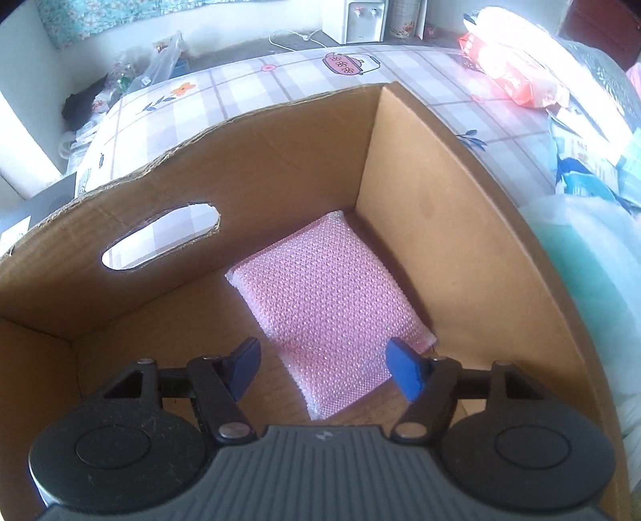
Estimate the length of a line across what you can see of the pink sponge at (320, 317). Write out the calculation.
Real size ≈ 7.4 cm
Endpoints: (274, 346), (390, 275)
Size in pixels = √((390 - 274)² + (346 - 275)²) = 136 px
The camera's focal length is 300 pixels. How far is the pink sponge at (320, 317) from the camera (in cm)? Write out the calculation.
Distance from the camera = focal length · real size / size in pixels = 300 · 7.4 / 136 = 16.3 cm
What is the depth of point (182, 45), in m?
0.99
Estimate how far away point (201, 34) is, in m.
1.06
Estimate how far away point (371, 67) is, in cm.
31.7
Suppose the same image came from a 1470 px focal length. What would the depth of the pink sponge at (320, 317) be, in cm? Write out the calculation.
Distance from the camera = focal length · real size / size in pixels = 1470 · 7.4 / 136 = 80.0 cm
